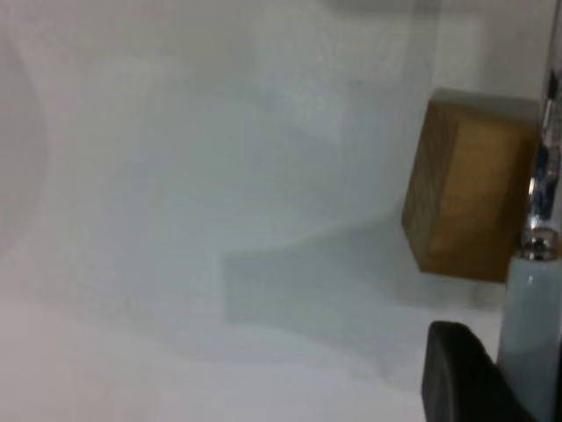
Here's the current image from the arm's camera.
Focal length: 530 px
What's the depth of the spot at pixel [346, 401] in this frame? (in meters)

0.163 m

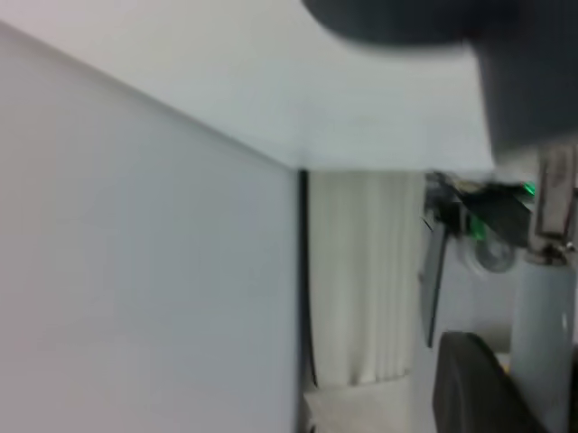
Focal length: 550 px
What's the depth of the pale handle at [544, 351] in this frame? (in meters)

0.116 m

